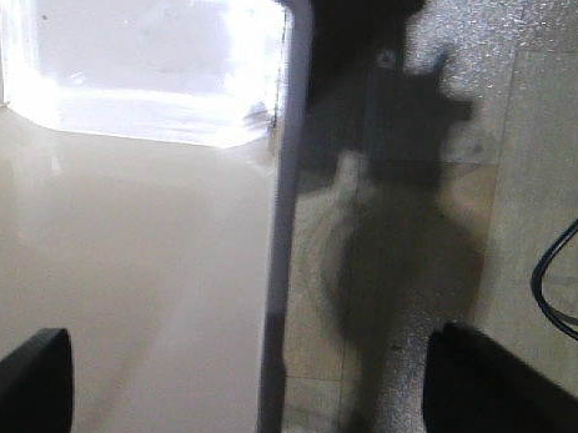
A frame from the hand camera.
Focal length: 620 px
Depth to the spot at pixel (355, 427), please. In cm, please. Answer: I'd estimate 70.4 centimetres.
Taking 34 centimetres as the threshold, is the spot at pixel (549, 221) beyond it from the camera? Answer: yes
How distant is the spot at pixel (519, 386) from the spot at pixel (355, 427)? In cm, please. Answer: Roughly 64.7 centimetres.
Please determine how far apart the spot at pixel (549, 221) and the spot at pixel (506, 298) are. In cm, please. Answer: Estimated: 9.0 centimetres.
